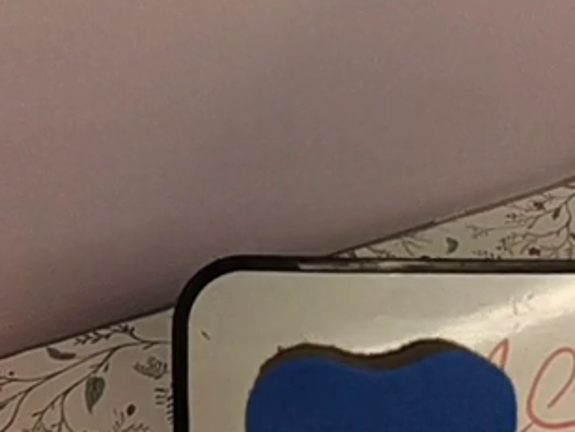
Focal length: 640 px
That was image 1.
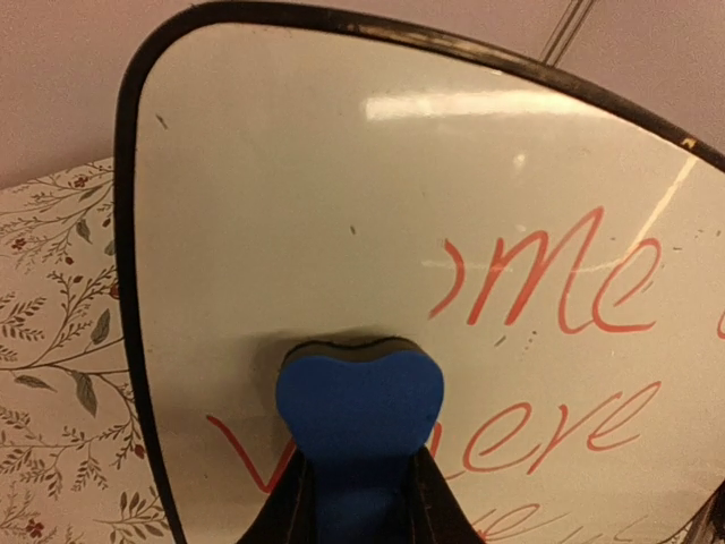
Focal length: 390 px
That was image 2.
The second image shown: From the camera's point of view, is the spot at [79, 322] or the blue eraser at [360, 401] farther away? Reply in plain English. The spot at [79, 322] is more distant.
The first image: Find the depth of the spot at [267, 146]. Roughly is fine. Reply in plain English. 49 cm from the camera.
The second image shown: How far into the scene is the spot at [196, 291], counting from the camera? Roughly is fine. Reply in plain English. The spot at [196, 291] sits about 9 cm away.
